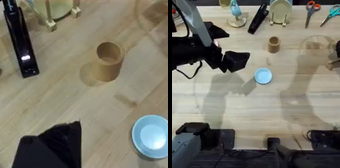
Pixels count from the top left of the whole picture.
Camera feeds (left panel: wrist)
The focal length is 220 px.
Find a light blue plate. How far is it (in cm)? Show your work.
Location: (155, 136)
Edge pixels: (154, 115), (154, 159)
Size in the image = 159 − 115 = 44 px
Physical size ≈ 8.0 cm
Depth = focal length × physical size / size in the image = 220 × 8.0 / 44 = 40.0 cm
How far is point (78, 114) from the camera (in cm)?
41.1
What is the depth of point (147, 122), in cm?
39.9
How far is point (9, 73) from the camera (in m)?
0.445
